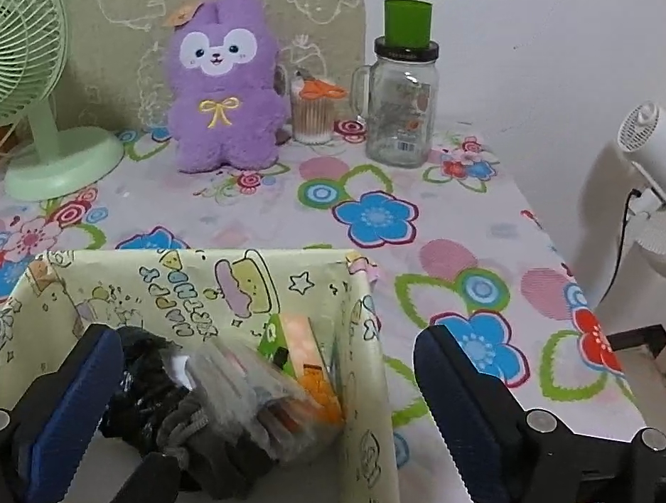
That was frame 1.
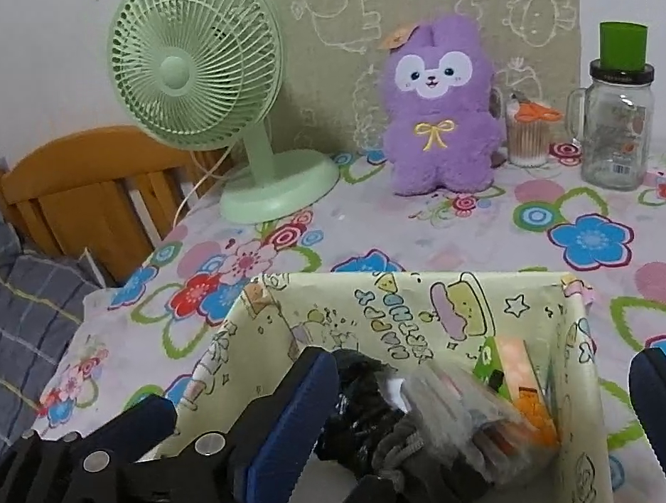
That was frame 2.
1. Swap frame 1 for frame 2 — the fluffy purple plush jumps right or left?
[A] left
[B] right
[B] right
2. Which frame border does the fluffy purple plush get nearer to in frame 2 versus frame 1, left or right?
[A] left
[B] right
[B] right
